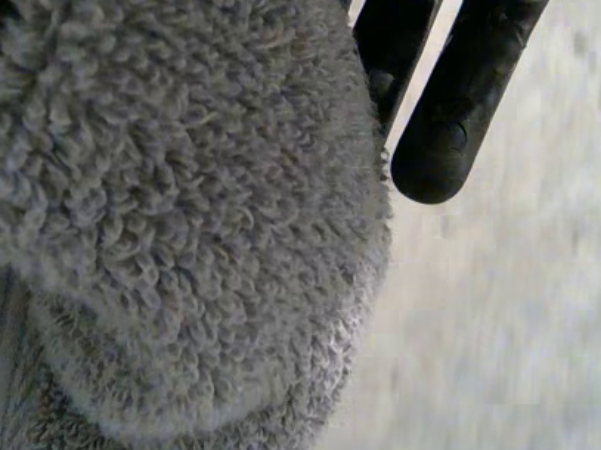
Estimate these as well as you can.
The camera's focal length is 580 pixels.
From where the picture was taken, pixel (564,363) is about 517 millimetres away.
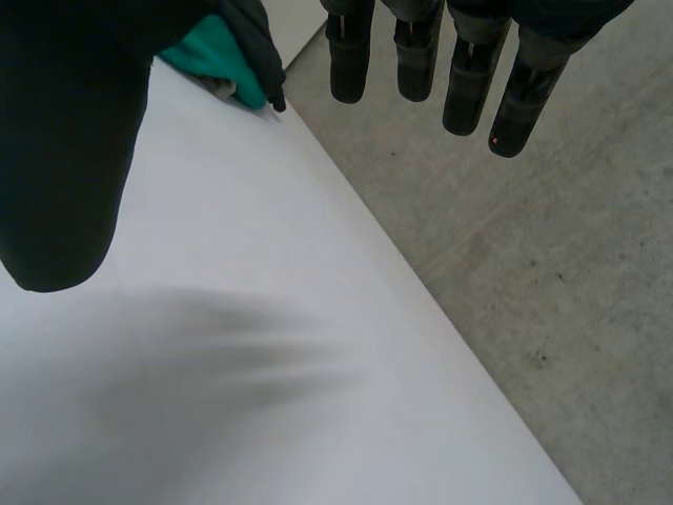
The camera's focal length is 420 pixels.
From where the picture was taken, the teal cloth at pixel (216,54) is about 499 millimetres away.
